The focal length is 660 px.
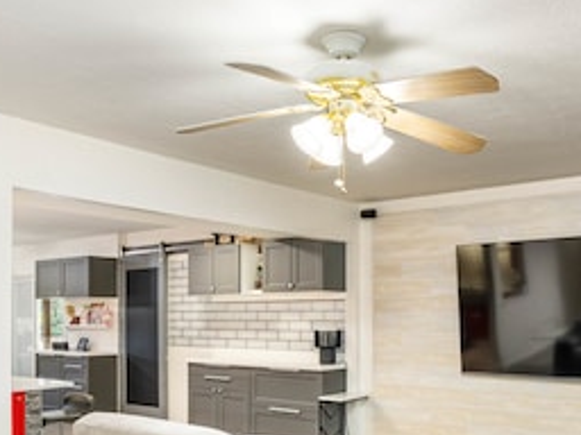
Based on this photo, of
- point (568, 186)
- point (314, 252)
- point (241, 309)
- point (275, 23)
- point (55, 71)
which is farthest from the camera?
point (241, 309)

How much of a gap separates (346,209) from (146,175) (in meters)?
2.35

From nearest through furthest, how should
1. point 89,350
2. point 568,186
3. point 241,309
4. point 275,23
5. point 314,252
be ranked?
point 275,23, point 568,186, point 314,252, point 241,309, point 89,350

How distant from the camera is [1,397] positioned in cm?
370

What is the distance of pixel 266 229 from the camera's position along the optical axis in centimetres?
559

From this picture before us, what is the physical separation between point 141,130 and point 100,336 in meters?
5.27

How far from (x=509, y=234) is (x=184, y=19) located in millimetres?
3740

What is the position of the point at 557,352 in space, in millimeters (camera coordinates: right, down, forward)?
(2148, 1082, 4960)

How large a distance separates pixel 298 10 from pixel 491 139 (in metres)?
2.01

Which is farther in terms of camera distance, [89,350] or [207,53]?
[89,350]

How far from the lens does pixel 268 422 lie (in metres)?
6.21

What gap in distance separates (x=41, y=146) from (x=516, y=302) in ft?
11.9

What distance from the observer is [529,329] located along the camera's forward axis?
513 centimetres

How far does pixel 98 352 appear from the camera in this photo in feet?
28.1

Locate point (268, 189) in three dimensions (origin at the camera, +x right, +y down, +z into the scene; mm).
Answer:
(-149, -206, 5605)

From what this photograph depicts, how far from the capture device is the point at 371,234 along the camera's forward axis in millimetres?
6454

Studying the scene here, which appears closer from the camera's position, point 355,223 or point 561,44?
point 561,44

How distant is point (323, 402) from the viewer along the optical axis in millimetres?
5873

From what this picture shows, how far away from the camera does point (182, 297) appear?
7933 mm

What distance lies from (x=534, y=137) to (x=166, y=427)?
9.82 ft

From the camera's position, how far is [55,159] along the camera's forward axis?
4.17m

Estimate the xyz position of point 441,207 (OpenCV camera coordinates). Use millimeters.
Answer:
(1401, -75, 5950)

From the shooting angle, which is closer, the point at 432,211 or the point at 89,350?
the point at 432,211
